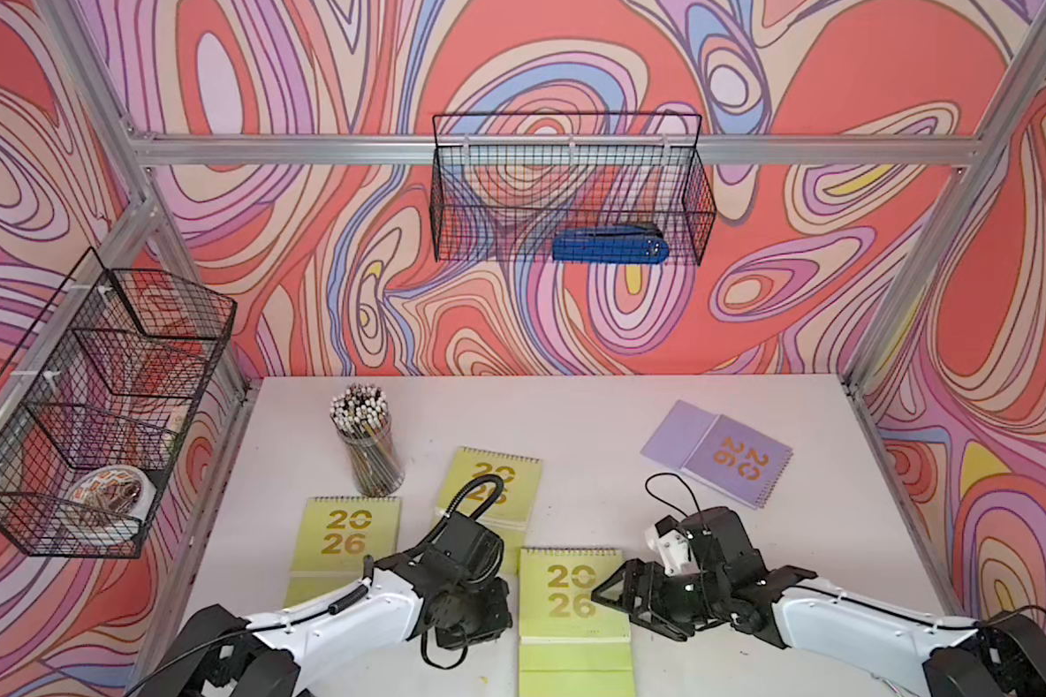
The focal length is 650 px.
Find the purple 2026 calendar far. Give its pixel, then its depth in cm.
(719, 450), 110.8 cm
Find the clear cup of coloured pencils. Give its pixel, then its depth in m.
(361, 413), 0.927 m
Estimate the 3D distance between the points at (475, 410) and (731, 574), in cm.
65.7
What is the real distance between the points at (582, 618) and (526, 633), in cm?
8.1
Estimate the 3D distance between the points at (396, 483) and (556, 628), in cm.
36.3
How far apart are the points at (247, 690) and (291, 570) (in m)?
0.552
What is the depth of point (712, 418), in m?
1.155
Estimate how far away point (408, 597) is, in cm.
61.2
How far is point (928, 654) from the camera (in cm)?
48.6
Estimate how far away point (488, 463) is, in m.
1.098
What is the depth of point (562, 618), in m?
0.894
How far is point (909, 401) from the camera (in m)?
1.107
